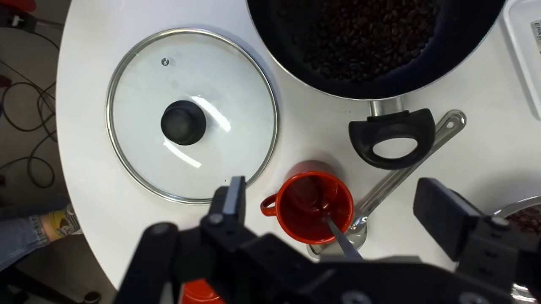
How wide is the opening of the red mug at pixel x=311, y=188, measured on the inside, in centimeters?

8.6

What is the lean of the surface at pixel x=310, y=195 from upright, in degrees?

88

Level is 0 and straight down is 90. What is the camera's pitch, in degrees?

77

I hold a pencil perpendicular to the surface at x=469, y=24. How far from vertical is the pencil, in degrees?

81

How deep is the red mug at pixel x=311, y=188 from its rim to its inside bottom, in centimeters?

7.4

